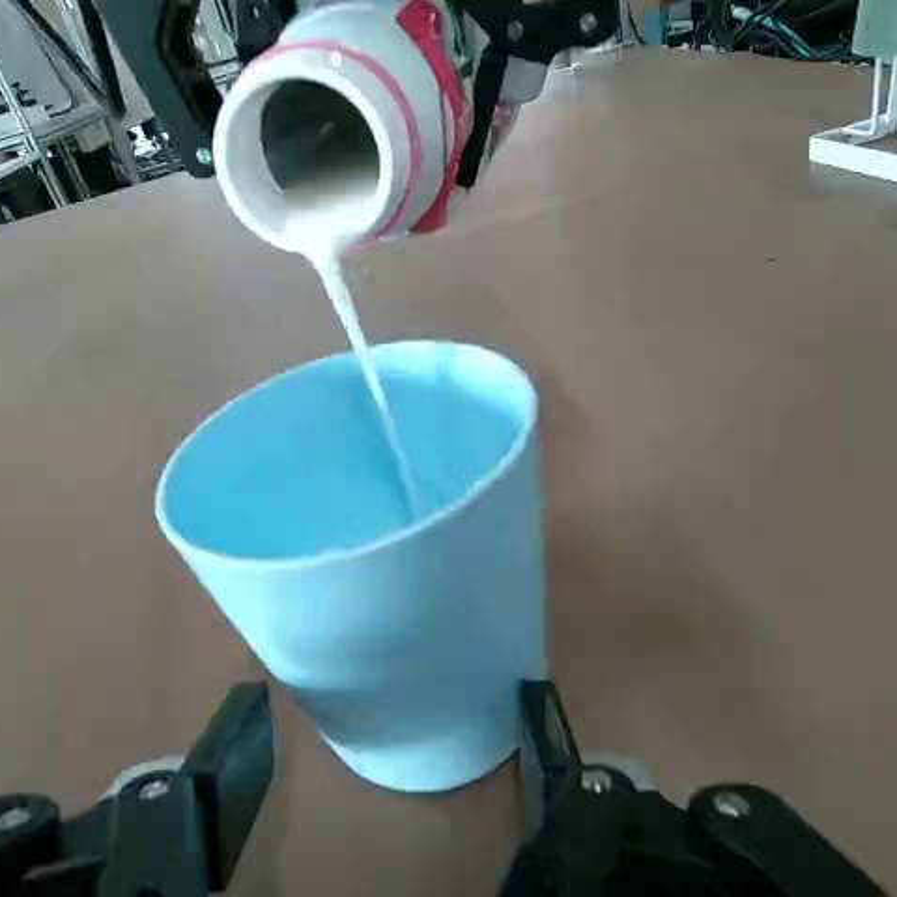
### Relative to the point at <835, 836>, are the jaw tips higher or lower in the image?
The jaw tips are higher in the image.

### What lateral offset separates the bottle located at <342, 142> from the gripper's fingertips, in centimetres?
From here, 1.1 centimetres to the left.

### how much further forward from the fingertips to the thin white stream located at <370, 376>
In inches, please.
0.7 inches from the fingertips.

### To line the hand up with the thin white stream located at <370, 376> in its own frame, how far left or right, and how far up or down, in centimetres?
You'd move 0.7 centimetres to the left and 7.0 centimetres up.

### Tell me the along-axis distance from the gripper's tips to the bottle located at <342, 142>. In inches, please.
Looks like 0.3 inches.

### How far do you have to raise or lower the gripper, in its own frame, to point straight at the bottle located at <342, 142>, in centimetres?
The up/down offset of the bottle located at <342, 142> from the tool axis, in the tool frame, is 11.9 centimetres up.

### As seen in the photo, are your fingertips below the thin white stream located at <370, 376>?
Yes.

